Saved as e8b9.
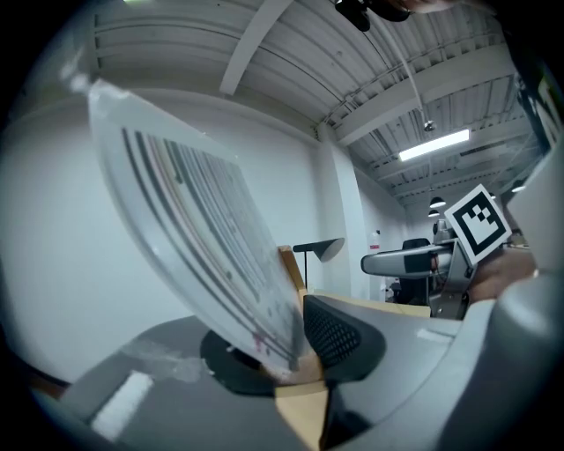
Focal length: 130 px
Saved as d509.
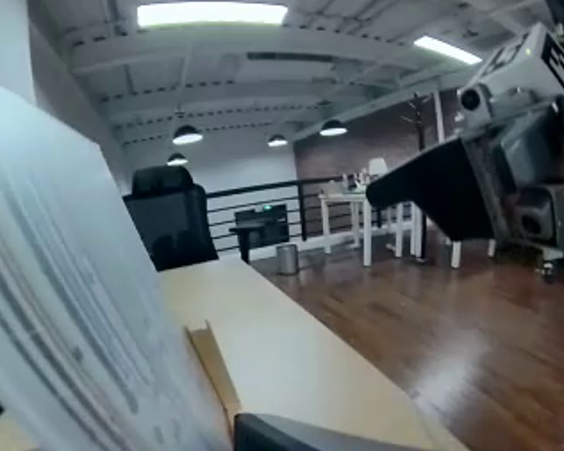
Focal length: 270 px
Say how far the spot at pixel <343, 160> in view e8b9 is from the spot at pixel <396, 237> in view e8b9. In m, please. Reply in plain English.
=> roughly 3.07 m
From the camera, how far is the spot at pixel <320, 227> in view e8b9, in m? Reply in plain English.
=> 1.41 m or so.
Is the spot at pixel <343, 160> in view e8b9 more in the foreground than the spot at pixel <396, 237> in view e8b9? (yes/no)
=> Yes.
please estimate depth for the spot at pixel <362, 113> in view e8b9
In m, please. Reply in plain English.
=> Approximately 1.17 m.
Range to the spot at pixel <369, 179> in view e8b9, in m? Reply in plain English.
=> Maybe 2.30 m.
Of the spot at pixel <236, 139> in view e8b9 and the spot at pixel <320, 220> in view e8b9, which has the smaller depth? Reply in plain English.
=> It's the spot at pixel <236, 139> in view e8b9.
